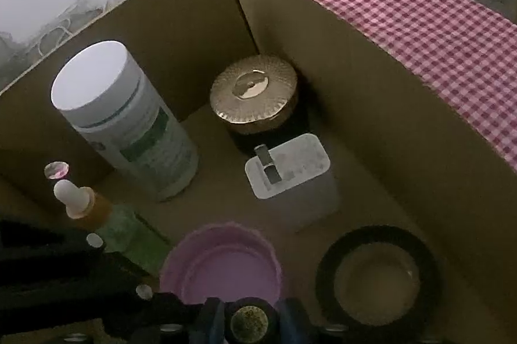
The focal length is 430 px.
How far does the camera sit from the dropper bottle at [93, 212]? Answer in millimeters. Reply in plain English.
From the lens, the dropper bottle at [93, 212] is about 230mm away.
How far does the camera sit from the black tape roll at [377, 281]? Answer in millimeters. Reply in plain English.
From the lens, the black tape roll at [377, 281] is about 233mm away.
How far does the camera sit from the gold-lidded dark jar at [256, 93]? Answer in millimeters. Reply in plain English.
From the lens, the gold-lidded dark jar at [256, 93] is about 268mm away.
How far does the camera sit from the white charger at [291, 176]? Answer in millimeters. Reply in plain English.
From the lens, the white charger at [291, 176] is about 232mm away.
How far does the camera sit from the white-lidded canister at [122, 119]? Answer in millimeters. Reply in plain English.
From the lens, the white-lidded canister at [122, 119] is about 237mm away.
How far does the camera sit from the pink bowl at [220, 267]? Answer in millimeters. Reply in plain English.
From the lens, the pink bowl at [220, 267] is about 263mm away.
